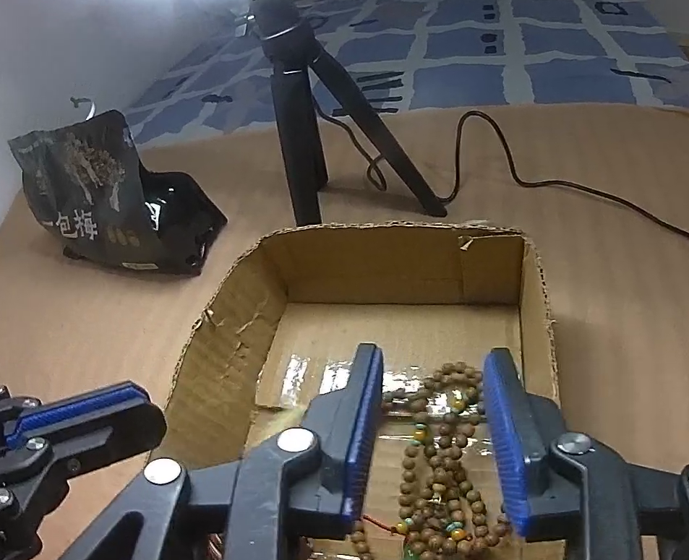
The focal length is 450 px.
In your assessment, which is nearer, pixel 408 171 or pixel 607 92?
pixel 408 171

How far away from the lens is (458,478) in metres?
0.197

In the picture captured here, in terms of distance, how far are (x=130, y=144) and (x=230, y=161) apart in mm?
189

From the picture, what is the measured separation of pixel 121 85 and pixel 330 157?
2.124 ft

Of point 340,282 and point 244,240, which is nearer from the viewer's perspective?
point 340,282

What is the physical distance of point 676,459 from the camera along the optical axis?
0.170 meters

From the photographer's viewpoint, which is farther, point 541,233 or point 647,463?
point 541,233

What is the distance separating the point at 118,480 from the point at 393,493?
0.189 m

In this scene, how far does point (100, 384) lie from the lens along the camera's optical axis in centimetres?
31.3

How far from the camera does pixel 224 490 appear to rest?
0.250 feet

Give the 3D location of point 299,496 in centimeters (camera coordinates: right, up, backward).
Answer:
(-0.9, -3.9, -7.4)

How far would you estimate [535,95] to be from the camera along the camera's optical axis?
1.420 ft

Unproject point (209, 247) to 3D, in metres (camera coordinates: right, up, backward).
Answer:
(-0.120, 0.026, -0.379)

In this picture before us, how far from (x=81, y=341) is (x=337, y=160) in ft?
0.978

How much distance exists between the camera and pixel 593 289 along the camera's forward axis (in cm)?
25.1

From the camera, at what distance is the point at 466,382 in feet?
0.749

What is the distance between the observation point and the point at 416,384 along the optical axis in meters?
0.241

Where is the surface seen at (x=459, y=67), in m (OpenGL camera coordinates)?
(0.144, 0.279, -0.521)

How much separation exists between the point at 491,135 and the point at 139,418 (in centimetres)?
36.7

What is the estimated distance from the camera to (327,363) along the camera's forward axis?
26.6 cm

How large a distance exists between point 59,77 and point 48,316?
51.5cm

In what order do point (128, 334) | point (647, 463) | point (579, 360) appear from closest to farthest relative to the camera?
1. point (647, 463)
2. point (579, 360)
3. point (128, 334)

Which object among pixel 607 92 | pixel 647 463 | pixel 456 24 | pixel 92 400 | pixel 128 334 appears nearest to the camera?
pixel 92 400
